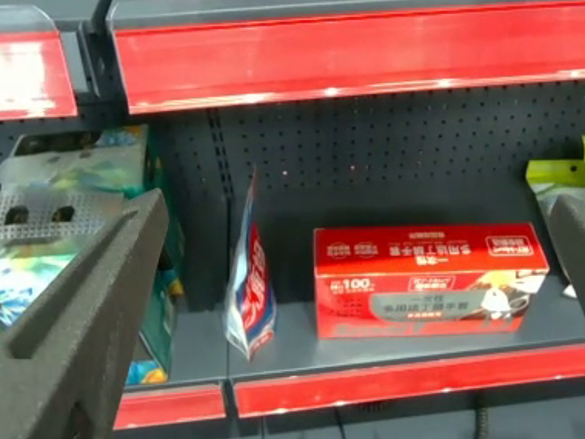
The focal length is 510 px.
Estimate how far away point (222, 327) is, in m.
0.605
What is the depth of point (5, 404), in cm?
7.1
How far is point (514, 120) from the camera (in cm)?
70.4
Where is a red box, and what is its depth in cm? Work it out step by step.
Pixel: (425, 279)
Endpoints: (316, 284), (544, 276)
Size in the image = √((544 − 316)² + (284 − 276)²) = 228 px
Physical size ≈ 23.5 cm
Depth = focal length × physical size / size in the image = 510 × 23.5 / 228 = 52.6 cm
